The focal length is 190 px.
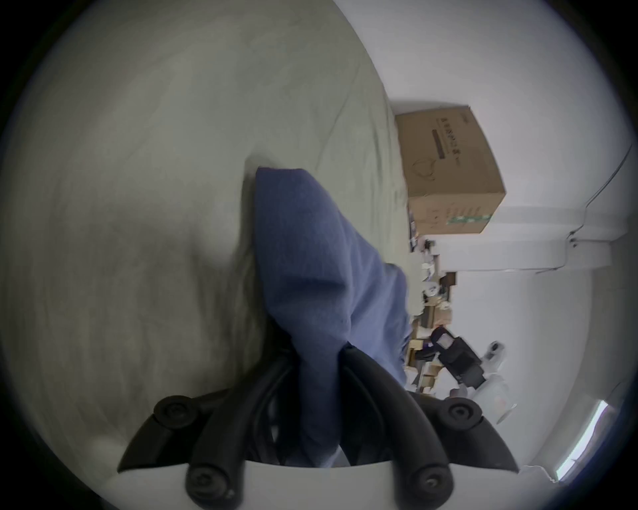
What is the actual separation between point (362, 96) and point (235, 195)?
0.334 m

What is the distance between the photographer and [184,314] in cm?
5.2

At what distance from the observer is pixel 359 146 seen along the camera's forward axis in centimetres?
21.0

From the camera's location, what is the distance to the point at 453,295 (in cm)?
241.4

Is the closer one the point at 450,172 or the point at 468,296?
the point at 450,172

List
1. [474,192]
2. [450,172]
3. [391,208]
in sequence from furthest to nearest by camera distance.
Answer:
[450,172], [474,192], [391,208]

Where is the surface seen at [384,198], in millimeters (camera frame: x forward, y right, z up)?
(323, 120, 105)

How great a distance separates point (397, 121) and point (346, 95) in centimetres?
99.9

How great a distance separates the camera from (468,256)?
2.361m

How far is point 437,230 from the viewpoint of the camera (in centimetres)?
103.2

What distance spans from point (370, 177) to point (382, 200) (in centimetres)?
7.2

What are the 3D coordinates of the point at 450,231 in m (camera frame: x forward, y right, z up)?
(1.010, 0.834, 0.153)

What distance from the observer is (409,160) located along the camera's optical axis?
795mm

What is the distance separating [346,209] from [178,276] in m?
0.152

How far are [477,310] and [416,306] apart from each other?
8.325ft

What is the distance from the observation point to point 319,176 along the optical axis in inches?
5.20

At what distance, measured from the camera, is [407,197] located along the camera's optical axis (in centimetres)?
75.5

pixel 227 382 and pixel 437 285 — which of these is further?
pixel 437 285

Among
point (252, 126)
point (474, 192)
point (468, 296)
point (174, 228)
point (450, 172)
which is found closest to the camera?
point (174, 228)

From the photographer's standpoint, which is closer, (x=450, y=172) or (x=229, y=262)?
(x=229, y=262)

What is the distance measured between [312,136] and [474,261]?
324.8 cm

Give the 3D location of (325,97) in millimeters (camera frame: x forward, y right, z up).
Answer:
(138, 6, 151)

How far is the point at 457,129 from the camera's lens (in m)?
0.670
